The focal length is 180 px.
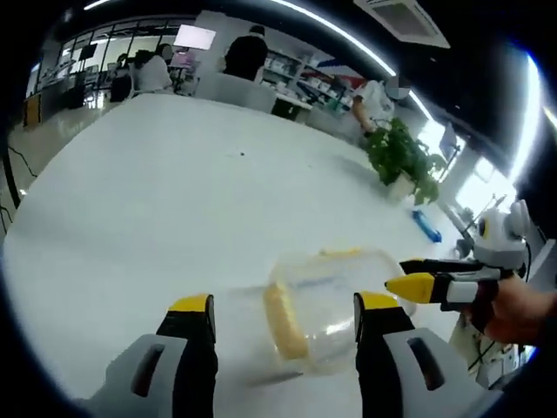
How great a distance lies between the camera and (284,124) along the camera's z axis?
88.1 cm

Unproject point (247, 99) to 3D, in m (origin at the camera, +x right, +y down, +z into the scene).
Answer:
(-0.202, -0.604, 0.881)

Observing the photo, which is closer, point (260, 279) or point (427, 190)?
point (260, 279)

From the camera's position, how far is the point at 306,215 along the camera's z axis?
341 millimetres

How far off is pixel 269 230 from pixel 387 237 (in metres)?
0.315

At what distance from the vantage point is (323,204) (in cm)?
39.9

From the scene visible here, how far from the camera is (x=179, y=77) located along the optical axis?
2.034m

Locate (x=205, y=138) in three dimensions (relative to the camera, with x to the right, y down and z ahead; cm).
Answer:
(-20.3, -18.1, 42.4)

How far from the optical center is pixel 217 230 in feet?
0.771

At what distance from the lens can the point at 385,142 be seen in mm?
581

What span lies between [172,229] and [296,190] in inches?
10.37

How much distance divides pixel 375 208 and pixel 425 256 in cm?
22.9

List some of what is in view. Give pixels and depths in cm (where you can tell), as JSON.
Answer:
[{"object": "potted green plant", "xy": [400, 161], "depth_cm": 54.7}, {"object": "white table", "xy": [157, 192], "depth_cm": 23.4}, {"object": "clear plastic food container", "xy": [327, 305]}]

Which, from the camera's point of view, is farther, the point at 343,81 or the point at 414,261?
the point at 343,81

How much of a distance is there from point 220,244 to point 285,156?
1.211ft

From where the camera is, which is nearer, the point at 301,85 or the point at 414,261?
the point at 414,261

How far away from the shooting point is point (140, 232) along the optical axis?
17.6 cm

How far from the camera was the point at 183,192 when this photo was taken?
257mm
